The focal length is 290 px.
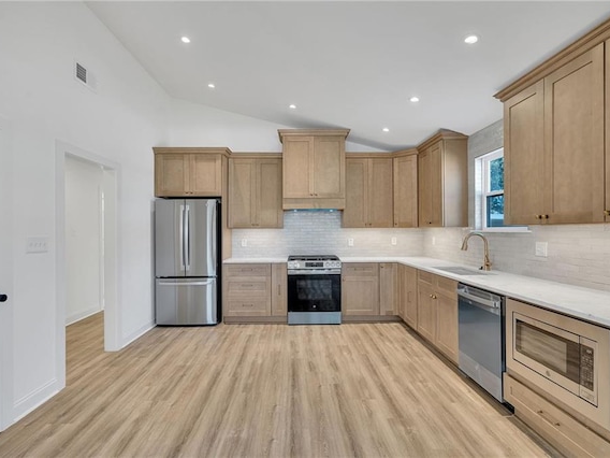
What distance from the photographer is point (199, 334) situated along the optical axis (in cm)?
374

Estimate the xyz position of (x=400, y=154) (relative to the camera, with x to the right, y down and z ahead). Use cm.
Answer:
(147, -115, 444)

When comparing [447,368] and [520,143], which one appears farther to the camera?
[447,368]

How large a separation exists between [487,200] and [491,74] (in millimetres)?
1570

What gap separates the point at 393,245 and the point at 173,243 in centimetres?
342

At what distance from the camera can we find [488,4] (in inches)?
68.9

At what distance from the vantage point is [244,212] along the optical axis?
4438mm

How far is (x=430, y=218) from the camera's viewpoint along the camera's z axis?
391 cm

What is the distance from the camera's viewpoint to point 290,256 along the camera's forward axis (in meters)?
4.53

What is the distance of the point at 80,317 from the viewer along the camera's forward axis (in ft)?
14.3

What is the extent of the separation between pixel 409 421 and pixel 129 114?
14.0 ft

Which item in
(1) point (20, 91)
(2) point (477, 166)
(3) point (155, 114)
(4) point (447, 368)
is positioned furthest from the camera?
(3) point (155, 114)

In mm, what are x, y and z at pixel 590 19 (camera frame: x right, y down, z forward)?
(1637, -1199, 1662)

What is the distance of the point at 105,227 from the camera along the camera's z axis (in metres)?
3.20

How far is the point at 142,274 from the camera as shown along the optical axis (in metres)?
3.72

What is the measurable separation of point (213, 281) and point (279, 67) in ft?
9.29

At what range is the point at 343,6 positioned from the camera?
2.02 metres

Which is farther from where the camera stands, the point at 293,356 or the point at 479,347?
the point at 293,356

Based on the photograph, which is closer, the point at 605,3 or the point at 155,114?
the point at 605,3

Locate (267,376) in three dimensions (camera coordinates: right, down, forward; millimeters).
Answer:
(-343, 1367, 2656)

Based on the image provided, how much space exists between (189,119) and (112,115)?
5.41 feet

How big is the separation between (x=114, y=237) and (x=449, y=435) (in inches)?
141

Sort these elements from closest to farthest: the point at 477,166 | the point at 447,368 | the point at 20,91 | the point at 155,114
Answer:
1. the point at 20,91
2. the point at 447,368
3. the point at 477,166
4. the point at 155,114
